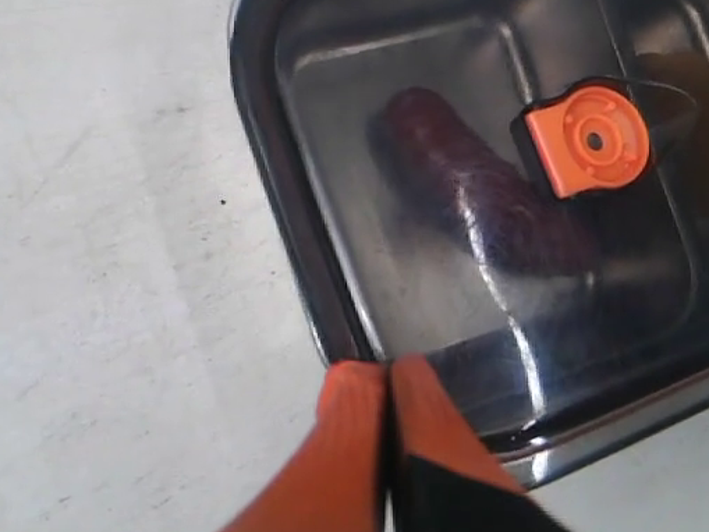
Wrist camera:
The distance from the camera to pixel column 68, row 341 is 226 mm.
Measured from the camera, pixel column 141, row 439 is 227 mm away.
Measured in 3D, the distance from pixel column 311, row 403 to pixel column 68, row 341 is 81 mm.
Pixel column 141, row 439 and pixel column 348, row 13 are 159 mm apart.
